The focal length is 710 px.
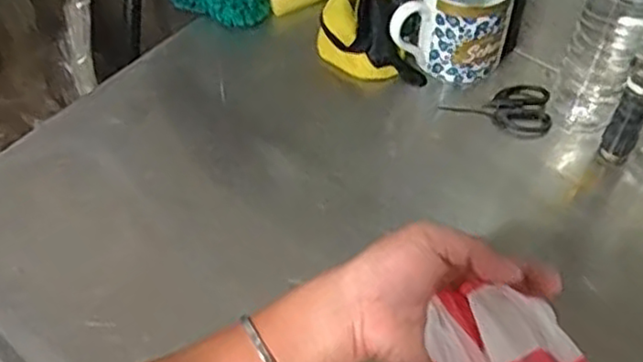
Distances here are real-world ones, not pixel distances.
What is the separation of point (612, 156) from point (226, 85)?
398 millimetres

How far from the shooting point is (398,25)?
0.700 meters

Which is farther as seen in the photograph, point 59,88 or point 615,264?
point 59,88

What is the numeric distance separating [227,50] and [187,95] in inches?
2.92

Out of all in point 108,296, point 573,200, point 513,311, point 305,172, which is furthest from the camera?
point 573,200

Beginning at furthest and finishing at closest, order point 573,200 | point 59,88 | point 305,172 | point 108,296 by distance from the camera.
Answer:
1. point 59,88
2. point 573,200
3. point 305,172
4. point 108,296

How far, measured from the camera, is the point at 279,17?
0.829 m

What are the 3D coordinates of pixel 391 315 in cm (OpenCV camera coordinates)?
(3.9, 7.6, 39.7)

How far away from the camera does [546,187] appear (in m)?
0.772

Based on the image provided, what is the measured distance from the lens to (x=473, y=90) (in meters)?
0.773

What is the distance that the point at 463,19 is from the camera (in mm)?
685

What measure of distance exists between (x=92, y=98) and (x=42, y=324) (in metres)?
0.268

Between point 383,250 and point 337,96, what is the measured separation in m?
0.387

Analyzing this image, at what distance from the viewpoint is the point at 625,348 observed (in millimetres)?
693

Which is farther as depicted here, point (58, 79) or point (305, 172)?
point (58, 79)

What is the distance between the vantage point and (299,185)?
671 millimetres

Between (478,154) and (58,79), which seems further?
(58,79)

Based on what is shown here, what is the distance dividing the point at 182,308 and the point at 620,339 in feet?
1.386

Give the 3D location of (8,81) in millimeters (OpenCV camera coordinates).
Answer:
(-546, -173, 1223)

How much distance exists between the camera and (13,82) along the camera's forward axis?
3.998 feet

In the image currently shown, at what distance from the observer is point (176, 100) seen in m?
0.767

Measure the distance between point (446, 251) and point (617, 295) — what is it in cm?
38.5

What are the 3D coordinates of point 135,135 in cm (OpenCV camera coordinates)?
(-19.7, -4.8, 74.5)
